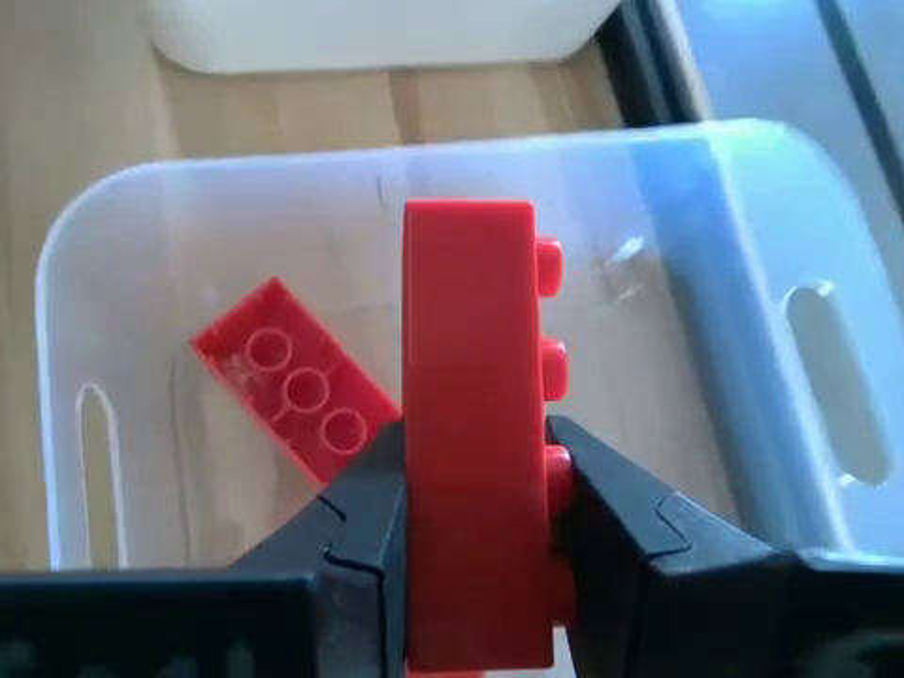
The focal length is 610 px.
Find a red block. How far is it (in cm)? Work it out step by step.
Location: (266, 347)
Opposite edges: (254, 416), (336, 341)
Size in pixels = √((336 − 254)² + (416 − 341)²) = 111 px
True size ≈ 3.2 cm
Distance from the camera = focal length × true size / size in pixels = 610 × 3.2 / 111 = 17.6 cm
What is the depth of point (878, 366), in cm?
20.2
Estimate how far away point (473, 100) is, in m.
0.246
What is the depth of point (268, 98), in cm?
22.8
